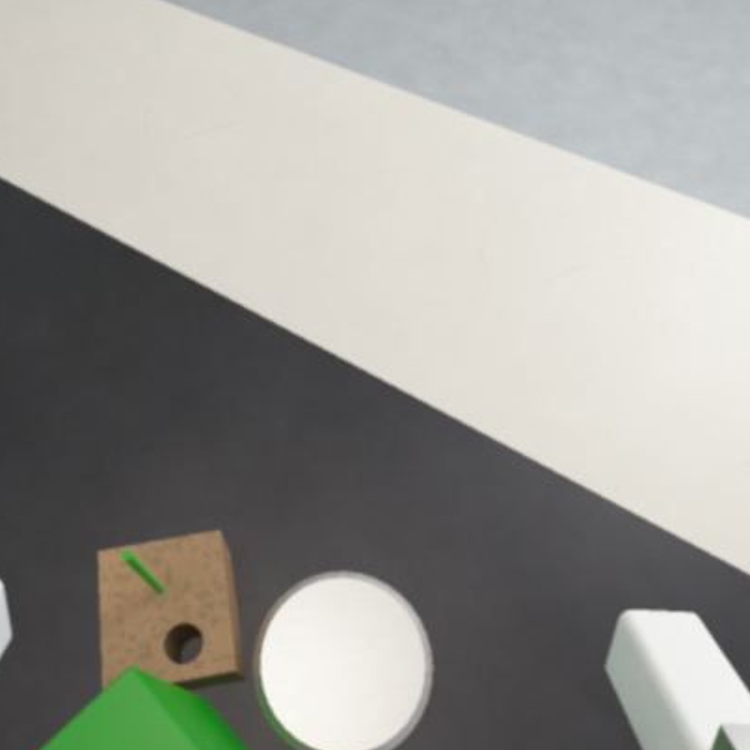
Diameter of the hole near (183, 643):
0.7 inches
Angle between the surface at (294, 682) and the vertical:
90°
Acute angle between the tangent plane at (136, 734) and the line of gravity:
90°
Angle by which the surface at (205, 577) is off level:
0°
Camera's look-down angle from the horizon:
61°
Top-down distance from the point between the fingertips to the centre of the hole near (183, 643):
2.5 inches
